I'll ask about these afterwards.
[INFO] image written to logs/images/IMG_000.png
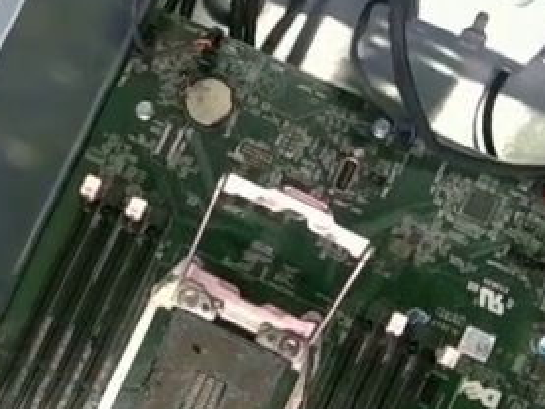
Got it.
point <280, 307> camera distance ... 328 millimetres
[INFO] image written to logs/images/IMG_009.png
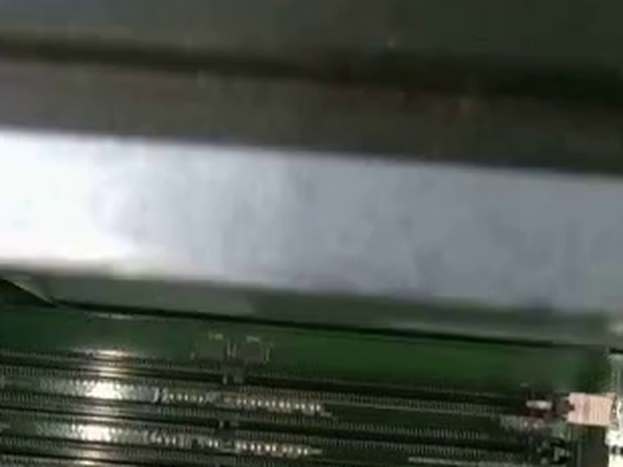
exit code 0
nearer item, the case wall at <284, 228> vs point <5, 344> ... the case wall at <284, 228>
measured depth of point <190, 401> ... 181 millimetres
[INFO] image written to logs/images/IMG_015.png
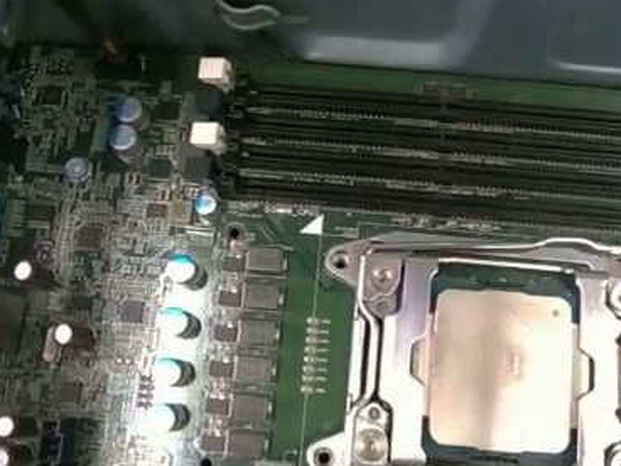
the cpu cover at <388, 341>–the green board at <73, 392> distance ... 90 millimetres
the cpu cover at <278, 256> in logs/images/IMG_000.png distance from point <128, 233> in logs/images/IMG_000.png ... 63 millimetres
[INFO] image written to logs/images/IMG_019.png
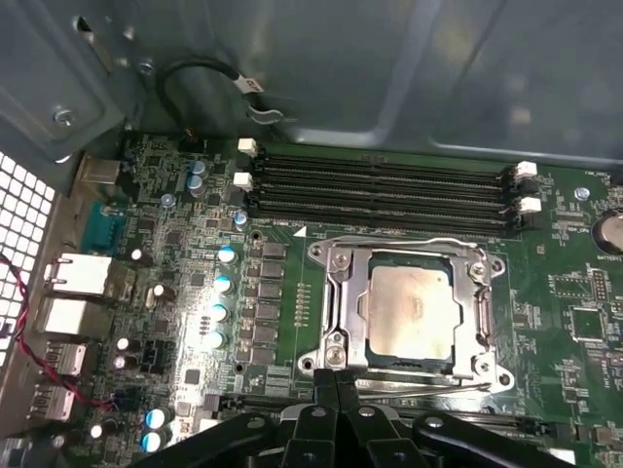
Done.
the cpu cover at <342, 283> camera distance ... 191 millimetres
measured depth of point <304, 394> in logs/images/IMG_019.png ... 179 millimetres
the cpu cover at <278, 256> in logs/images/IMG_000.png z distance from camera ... 330 millimetres
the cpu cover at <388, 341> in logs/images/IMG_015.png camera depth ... 185 millimetres
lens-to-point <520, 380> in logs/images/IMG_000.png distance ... 330 millimetres
